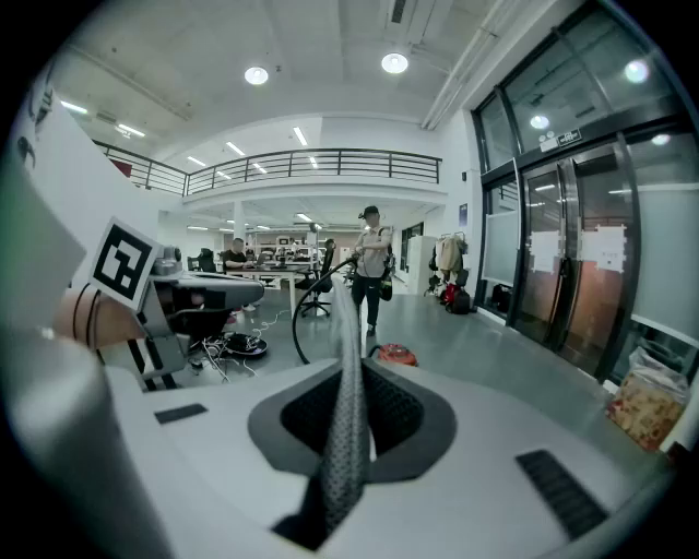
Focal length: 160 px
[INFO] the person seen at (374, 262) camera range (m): 1.99
